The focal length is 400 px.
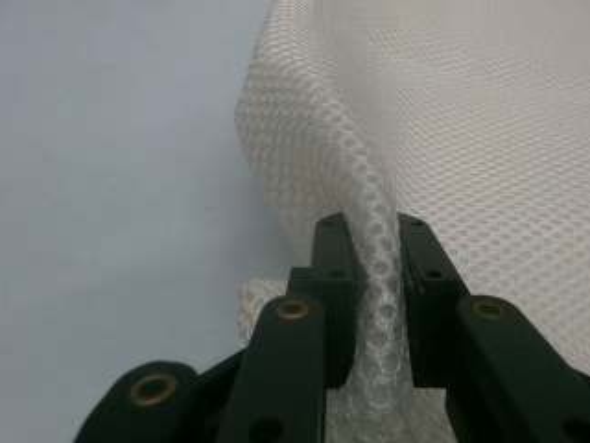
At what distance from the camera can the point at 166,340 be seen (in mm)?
132

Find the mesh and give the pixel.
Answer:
(378, 277)

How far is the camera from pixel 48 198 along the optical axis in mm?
152

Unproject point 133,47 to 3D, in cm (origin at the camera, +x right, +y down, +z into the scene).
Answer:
(-7.3, -8.0, 18.9)

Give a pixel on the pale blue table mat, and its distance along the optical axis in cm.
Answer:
[78, 185], 15.6 cm

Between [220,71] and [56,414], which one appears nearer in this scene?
[56,414]

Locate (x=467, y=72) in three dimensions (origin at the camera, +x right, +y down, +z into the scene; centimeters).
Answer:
(8.1, -7.0, 18.1)

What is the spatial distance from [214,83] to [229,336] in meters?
0.112

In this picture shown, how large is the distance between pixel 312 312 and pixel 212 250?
85 mm

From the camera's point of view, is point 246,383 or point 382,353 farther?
point 382,353

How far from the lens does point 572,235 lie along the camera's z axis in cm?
13.9

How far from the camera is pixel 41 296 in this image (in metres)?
0.136

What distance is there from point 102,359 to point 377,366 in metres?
0.092

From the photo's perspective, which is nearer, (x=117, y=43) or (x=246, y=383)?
(x=246, y=383)

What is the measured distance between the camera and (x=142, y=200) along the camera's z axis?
15.4cm

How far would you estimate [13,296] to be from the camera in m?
0.136

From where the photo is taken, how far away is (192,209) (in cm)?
15.3

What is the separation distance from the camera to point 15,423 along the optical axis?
12.0 cm
